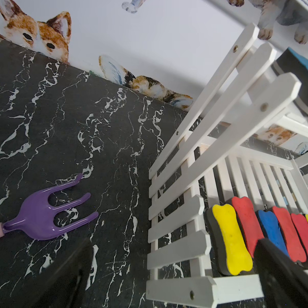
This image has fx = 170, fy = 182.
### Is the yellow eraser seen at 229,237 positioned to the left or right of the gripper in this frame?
right

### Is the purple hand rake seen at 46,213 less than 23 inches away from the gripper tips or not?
yep

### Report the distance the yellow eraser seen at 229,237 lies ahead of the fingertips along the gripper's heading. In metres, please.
0.074 metres

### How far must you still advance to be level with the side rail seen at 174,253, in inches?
2.9 inches

